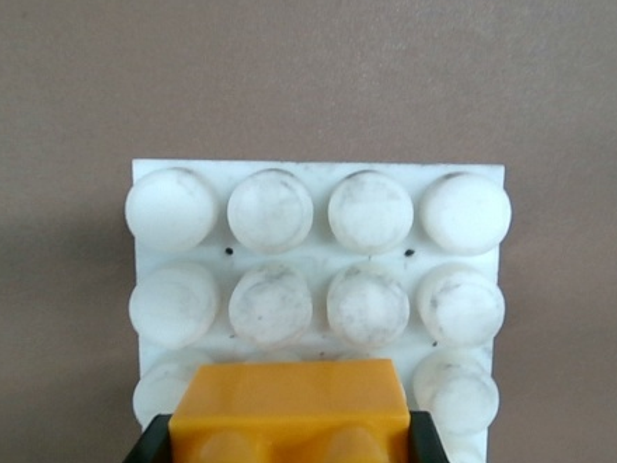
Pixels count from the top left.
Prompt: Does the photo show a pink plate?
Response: Nope.

Prompt: Camera distance of point (157, 31), in centimetres?
Response: Around 18.5 cm.

Prompt: Do you have the yellow block in sight?
Response: Yep.

